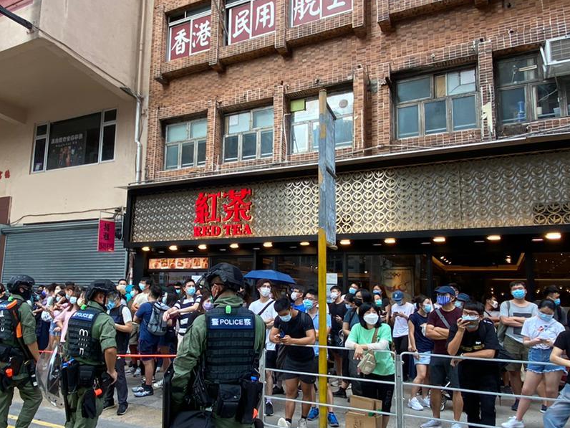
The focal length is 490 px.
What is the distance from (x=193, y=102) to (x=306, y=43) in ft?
12.4

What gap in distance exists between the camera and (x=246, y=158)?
14.0m

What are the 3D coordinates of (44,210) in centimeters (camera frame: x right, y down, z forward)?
(-840, -11, 1623)

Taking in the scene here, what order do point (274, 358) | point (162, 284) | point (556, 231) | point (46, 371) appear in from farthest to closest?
point (162, 284), point (556, 231), point (274, 358), point (46, 371)

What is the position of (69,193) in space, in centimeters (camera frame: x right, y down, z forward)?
(-736, -69, 1595)

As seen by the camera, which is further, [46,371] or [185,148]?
[185,148]

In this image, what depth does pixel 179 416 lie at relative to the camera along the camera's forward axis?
11.3 feet

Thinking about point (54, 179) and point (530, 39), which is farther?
point (54, 179)

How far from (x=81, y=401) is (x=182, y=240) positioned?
917cm

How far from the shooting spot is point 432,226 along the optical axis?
35.7 ft

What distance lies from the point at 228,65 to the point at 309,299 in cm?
806

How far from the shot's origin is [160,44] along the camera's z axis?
15899mm

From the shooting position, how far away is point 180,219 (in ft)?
45.3

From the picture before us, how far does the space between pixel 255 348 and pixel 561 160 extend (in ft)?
28.9

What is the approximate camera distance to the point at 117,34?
15282mm

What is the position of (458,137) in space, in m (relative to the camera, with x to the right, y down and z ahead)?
(3.83, -1.70, 11.46)

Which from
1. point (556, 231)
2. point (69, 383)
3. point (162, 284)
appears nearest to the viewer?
point (69, 383)

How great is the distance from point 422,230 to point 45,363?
7.96 m

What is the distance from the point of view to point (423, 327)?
23.9 feet

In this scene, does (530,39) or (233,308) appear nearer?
(233,308)

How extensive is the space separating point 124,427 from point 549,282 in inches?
348

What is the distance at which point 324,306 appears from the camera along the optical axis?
634 cm

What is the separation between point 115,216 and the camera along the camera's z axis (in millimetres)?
14881
